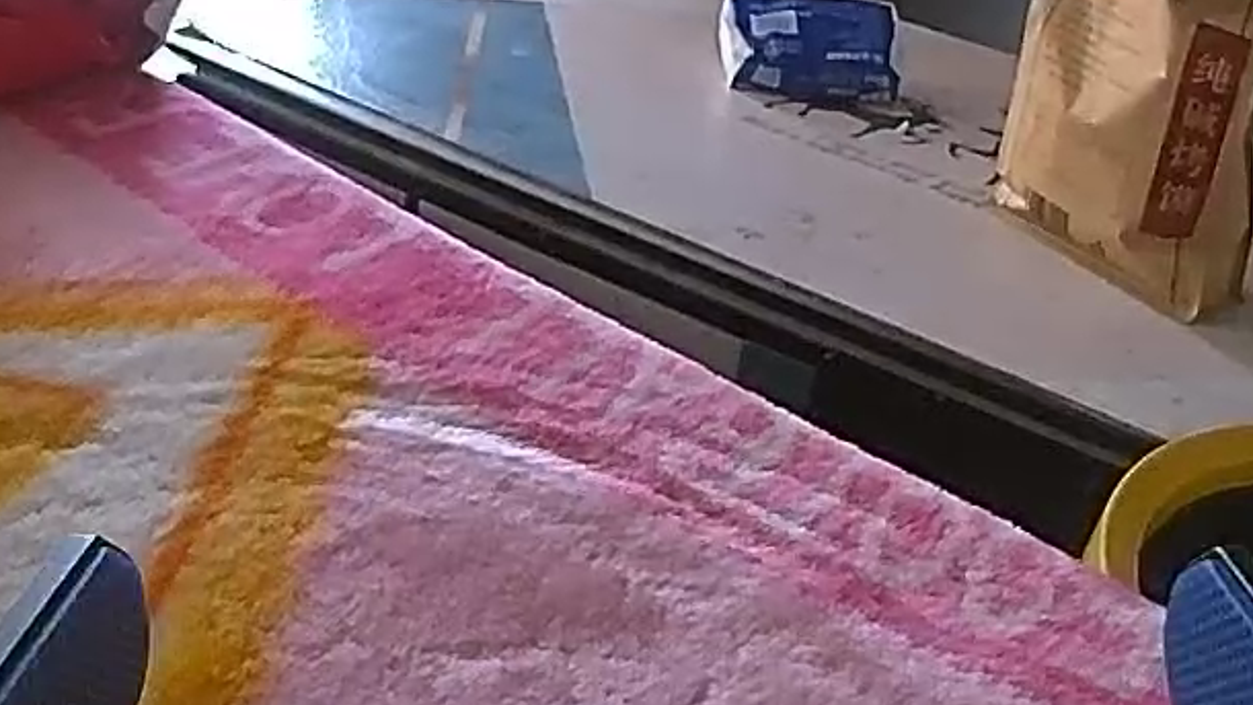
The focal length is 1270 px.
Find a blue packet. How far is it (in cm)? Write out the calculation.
Location: (787, 42)
Edge pixels: (719, 42), (891, 49)
Span in the image = √((891 - 719)² + (49 - 42)²) = 172 px
Actual span ≈ 15.7 cm
Depth = focal length × actual span / span in the image = 1270 × 15.7 / 172 = 115.9 cm
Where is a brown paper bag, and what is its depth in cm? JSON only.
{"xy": [1153, 13], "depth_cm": 77.3}
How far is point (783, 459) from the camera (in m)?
0.36
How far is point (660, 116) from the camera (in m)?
1.01
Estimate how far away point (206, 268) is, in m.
0.41
